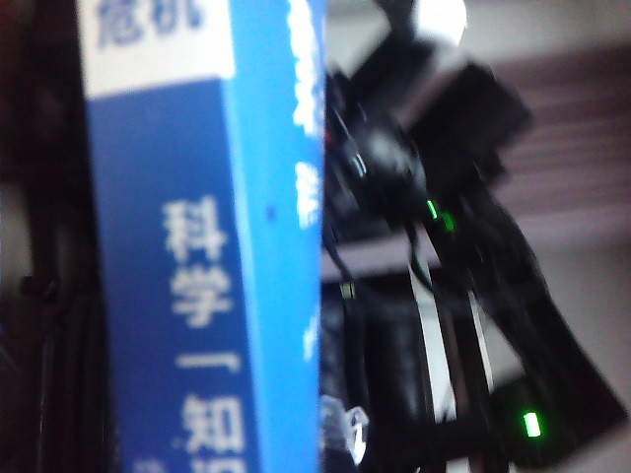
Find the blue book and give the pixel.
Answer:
(207, 246)

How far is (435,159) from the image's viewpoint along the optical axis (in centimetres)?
29.3

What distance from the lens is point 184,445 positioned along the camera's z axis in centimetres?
6.3

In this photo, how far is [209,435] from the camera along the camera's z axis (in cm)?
6.2

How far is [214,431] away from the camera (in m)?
0.062

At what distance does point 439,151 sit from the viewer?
0.292 meters

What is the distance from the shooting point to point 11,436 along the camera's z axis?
0.758ft

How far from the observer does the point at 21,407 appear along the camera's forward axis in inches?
9.49
